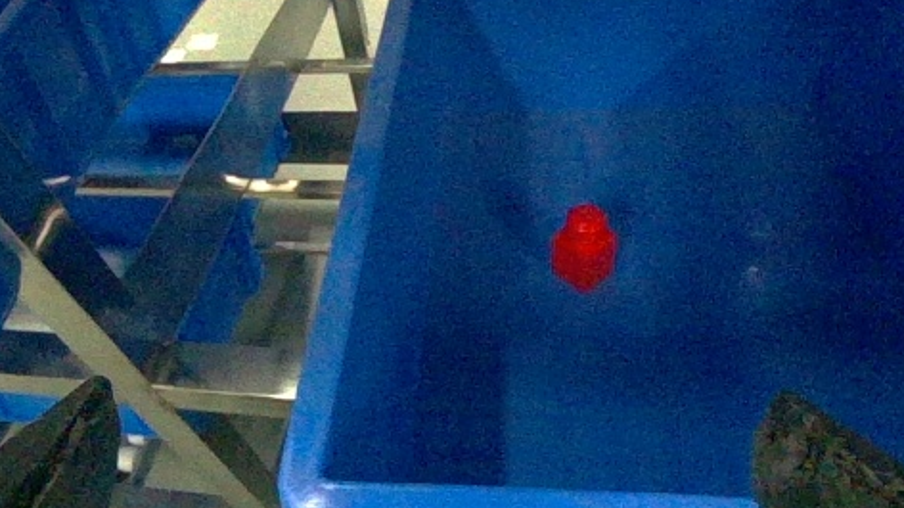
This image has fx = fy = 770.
the small red block width ... 1.8 in
